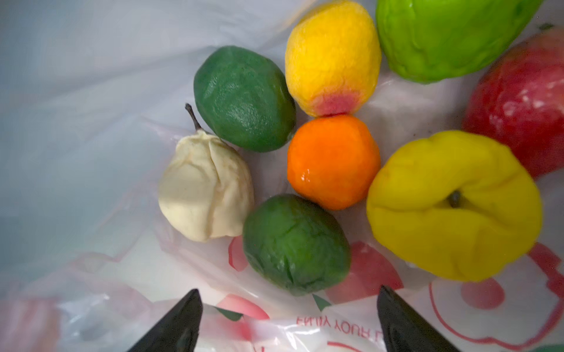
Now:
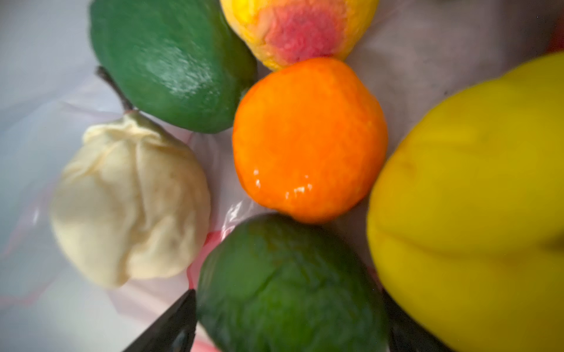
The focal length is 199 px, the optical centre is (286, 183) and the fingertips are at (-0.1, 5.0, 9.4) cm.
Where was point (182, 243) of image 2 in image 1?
[242, 204]
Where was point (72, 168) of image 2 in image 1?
[175, 162]
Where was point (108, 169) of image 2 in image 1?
[195, 157]
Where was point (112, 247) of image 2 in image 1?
[204, 200]
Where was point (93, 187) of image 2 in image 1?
[189, 168]
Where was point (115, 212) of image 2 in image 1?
[203, 178]
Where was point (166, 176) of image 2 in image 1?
[227, 158]
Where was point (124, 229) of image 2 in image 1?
[210, 188]
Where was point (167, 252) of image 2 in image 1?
[234, 207]
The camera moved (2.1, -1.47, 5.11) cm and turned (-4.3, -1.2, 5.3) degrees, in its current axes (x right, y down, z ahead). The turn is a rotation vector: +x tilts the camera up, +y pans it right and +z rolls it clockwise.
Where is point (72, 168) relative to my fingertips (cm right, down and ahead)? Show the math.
Same point in image 1: (175, 162)
Lens distortion: small
Without the rotation = (175, 162) rotated by (4.3, 1.2, -5.3) degrees = (177, 157)
Parallax in x = 177 − 72 = 105 px
Pixels from centre = 177 − 286 = -109 px
Depth = (focal length × move right − pixels from centre × move ahead) ÷ parallax = (199 × 2.1 − (-109) × 5.11) ÷ 105 = (417.9 − (-556.99)) ÷ 105 = 974.89 ÷ 105 = 9.3 cm
Right of the camera = (x − centre x) × depth ÷ focal length = (72 − 286) × 9.3 ÷ 199 = -10.0 cm
Down from the camera = (y − centre y) × depth ÷ focal length = (168 − 183) × 9.3 ÷ 199 = -0.7 cm
Offset = (right, down, depth) − fingertips = (-10.0, -0.7, 9.3) − (-0.1, 5.0, 9.4) = (-9.9, -5.7, -0.1) cm
Would closing now pinch that exact spot? no
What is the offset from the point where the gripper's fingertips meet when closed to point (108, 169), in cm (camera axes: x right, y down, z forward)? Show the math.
Same point in image 1: (195, 157)
Lens distortion: small
Without the rotation = (195, 157) rotated by (4.3, 1.2, -5.3) degrees = (196, 150)
Parallax in x = 196 − 108 = 88 px
Pixels from centre = 196 − 286 = -90 px
Depth = (focal length × move right − pixels from centre × move ahead) ÷ parallax = (199 × 2.1 − (-90) × 5.11) ÷ 88 = (417.9 − (-459.9)) ÷ 88 = 877.8 ÷ 88 = 10.0 cm
Right of the camera = (x − centre x) × depth ÷ focal length = (108 − 286) × 10.0 ÷ 199 = -8.9 cm
Down from the camera = (y − centre y) × depth ÷ focal length = (169 − 183) × 10.0 ÷ 199 = -0.7 cm
Offset = (right, down, depth) − fingertips = (-8.9, -0.7, 10.0) − (-0.1, 5.0, 9.4) = (-8.8, -5.7, 0.6) cm
Would closing now pinch that exact spot? no
